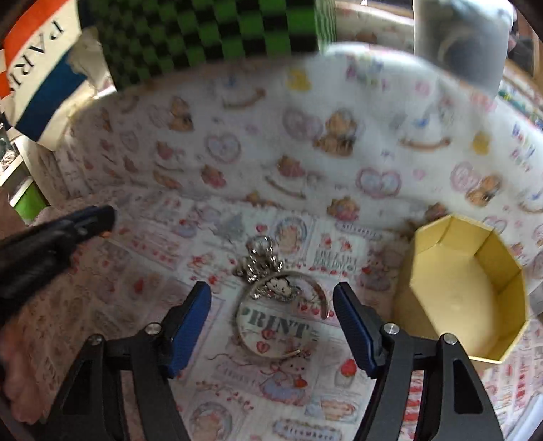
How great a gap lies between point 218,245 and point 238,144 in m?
0.088

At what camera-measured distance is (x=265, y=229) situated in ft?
0.639

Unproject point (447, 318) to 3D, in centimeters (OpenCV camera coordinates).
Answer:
(13.5, 7.4, 11.5)

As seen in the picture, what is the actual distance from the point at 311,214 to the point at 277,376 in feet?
0.462

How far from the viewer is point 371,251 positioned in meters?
0.169

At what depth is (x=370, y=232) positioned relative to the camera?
0.181 meters

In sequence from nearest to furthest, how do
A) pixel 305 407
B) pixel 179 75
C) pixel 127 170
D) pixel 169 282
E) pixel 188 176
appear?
pixel 305 407 → pixel 179 75 → pixel 169 282 → pixel 188 176 → pixel 127 170

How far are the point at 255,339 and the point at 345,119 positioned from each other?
0.517 feet

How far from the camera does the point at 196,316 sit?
3.20 inches

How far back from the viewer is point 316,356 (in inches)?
4.66

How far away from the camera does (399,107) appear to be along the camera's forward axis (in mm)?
106

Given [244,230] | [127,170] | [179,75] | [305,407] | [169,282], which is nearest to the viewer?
[305,407]

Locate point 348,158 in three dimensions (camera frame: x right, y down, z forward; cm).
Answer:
(5.6, -4.5, 14.8)

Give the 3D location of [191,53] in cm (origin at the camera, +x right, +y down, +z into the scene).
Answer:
(-5.0, -10.5, 10.0)

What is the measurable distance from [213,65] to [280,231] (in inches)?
5.78

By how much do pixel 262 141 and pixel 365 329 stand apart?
146 mm

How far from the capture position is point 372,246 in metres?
0.172

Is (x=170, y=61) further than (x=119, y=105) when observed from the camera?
No

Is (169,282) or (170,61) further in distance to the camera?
(169,282)

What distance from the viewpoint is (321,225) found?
0.630 feet

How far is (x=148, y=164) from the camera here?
0.744ft

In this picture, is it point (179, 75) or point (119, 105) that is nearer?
point (179, 75)

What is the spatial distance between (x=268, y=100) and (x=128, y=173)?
0.769ft
